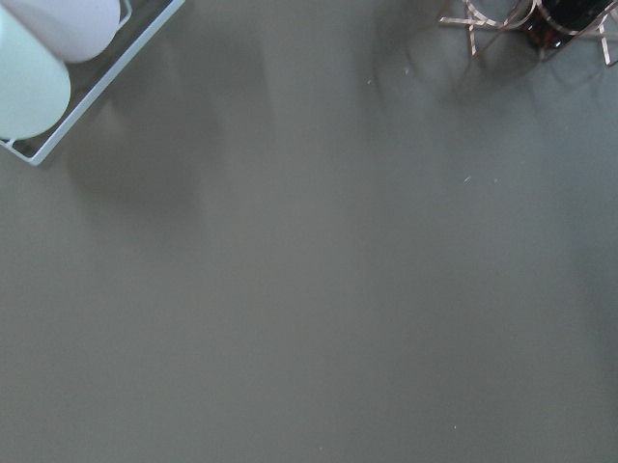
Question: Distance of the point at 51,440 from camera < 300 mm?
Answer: No.

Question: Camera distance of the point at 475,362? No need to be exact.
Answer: I'd estimate 433 mm.

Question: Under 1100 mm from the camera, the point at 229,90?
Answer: Yes.

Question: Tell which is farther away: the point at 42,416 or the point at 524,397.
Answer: Looks like the point at 524,397.

